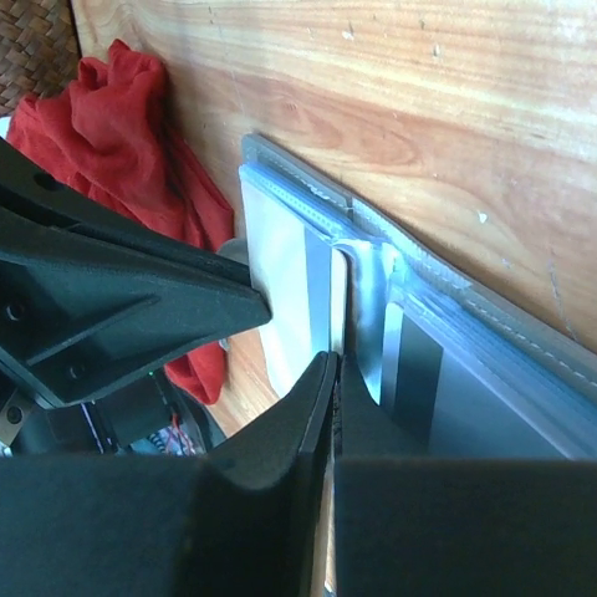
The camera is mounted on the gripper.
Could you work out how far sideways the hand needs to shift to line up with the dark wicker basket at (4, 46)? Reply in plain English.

209 mm left, more or less.

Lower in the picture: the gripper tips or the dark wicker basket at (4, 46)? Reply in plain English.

In the picture, the gripper tips appear lower than the dark wicker basket at (4, 46).

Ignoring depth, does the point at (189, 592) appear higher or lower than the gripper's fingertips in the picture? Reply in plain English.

The point at (189, 592) is lower in the picture.

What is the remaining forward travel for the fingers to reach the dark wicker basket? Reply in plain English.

Something like 240 mm.

